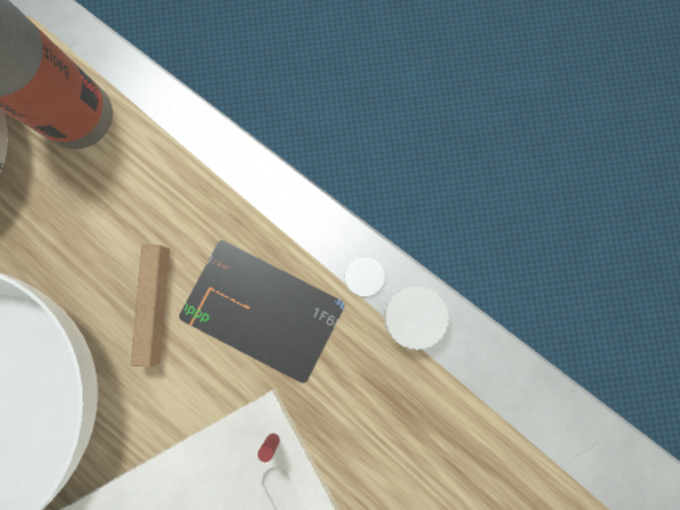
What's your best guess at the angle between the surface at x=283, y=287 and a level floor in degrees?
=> 0
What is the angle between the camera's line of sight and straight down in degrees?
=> 6
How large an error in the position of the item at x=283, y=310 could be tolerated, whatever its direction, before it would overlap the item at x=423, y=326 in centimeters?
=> 2
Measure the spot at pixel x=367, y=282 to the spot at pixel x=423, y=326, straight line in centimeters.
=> 4
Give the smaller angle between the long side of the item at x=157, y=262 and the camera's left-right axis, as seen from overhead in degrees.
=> 87
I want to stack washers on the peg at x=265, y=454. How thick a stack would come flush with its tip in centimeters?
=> 3
